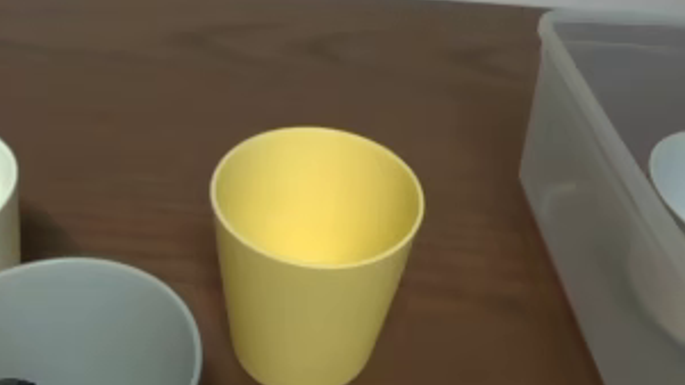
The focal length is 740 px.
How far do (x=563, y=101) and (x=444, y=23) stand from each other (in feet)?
0.876

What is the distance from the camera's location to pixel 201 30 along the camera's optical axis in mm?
527

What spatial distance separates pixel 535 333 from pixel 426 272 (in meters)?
0.058

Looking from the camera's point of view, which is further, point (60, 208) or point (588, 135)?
point (60, 208)

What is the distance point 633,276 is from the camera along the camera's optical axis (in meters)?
0.270

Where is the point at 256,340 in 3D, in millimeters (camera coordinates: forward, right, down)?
(279, -31, 54)

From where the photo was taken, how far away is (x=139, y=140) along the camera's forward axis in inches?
16.43

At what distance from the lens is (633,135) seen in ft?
1.346

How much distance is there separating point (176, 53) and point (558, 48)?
0.872 feet

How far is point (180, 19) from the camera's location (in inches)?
21.10

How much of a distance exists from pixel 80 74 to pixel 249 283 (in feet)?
0.879

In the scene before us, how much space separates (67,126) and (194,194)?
9.3cm

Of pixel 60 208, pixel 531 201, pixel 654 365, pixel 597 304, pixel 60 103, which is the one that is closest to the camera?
pixel 654 365

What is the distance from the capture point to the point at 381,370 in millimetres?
311

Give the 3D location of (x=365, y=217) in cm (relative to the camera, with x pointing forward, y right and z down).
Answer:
(29.7, 1.0, 1.0)

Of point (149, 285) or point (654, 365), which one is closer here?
point (149, 285)

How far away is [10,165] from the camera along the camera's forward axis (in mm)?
258

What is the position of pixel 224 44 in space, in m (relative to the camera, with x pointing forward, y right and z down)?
(0.512, -0.081, -0.103)

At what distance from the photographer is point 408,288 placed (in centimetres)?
34.9

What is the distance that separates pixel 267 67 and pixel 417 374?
0.258 metres

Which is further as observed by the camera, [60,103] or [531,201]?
[60,103]

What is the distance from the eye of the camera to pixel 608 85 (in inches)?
15.33

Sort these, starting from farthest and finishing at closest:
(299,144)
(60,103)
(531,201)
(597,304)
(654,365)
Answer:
(60,103)
(531,201)
(597,304)
(299,144)
(654,365)
